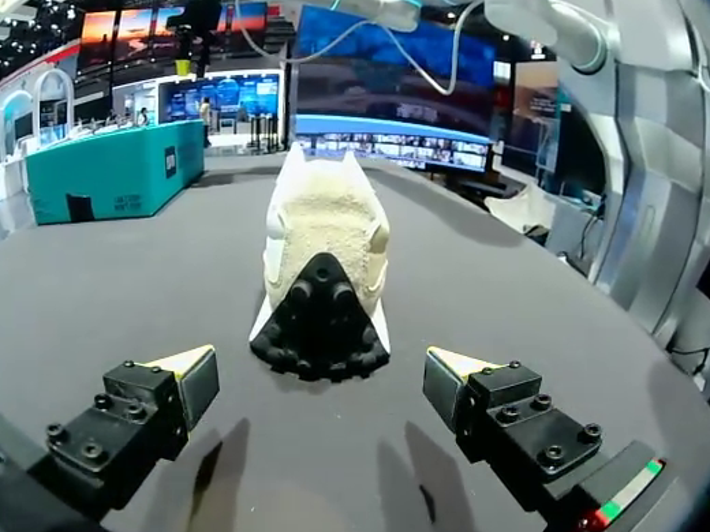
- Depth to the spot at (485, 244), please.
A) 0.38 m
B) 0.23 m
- A) 0.38 m
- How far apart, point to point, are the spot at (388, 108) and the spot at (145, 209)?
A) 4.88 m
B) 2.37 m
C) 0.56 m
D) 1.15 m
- B) 2.37 m
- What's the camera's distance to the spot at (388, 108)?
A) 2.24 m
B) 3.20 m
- A) 2.24 m
